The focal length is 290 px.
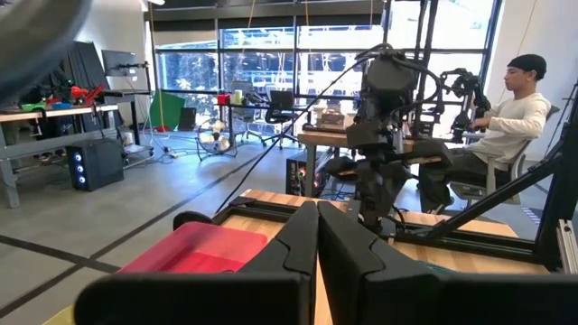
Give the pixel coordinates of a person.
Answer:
(515, 100)

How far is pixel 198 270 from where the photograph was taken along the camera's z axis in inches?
22.24

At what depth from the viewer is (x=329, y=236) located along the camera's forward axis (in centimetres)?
8.3

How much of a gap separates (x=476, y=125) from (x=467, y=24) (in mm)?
2911

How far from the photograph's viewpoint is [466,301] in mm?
36

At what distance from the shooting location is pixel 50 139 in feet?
9.469

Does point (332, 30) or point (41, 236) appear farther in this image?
point (332, 30)

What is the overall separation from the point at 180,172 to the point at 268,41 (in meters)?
2.564

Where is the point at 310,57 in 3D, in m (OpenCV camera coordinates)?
(0.303, -1.695, 4.584)

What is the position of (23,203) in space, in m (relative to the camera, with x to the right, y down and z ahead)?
(-2.566, 0.367, 2.773)

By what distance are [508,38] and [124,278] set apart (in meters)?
4.933

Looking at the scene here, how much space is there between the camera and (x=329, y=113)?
7.273 ft

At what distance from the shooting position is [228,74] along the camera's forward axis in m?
5.076

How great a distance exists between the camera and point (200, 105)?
5300mm

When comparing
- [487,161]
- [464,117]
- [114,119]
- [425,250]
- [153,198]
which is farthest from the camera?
[114,119]

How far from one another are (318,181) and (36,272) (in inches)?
80.89

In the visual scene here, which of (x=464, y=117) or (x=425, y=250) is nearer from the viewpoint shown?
(x=425, y=250)

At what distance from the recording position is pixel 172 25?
520.6 centimetres
